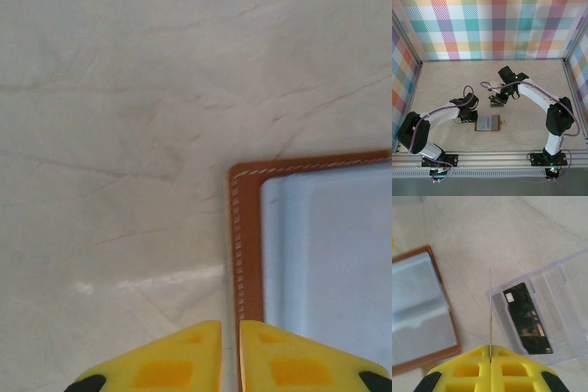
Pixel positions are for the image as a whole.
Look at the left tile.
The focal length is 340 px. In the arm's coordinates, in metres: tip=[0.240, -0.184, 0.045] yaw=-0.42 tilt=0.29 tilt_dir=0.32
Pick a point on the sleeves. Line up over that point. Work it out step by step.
Sleeves: pixel (363, 261)
Going straight down, the gripper lands at: (212, 287)
Error right in the image ~ 0.051 m
Error up in the image ~ 0.010 m
Image right, in the arm's axes = (cos(yaw), sin(yaw)) = (cos(-0.42), sin(-0.42)) = (0.913, -0.408)
Image up, in the arm's axes = (-sin(yaw), cos(yaw)) = (0.408, 0.913)
Move = error right * image right + error up * image up = 0.051 * (0.913, -0.408) + 0.010 * (0.408, 0.913) = (0.051, -0.012) m
Goal = tip + move = (0.240, -0.184) + (0.051, -0.012) = (0.291, -0.196) m
Distance to move = sqrt(0.051**2 + (-0.012)**2) = 0.052 m
Lined up before moving (within 0.02 m)? 0.052 >= 0.02, so no
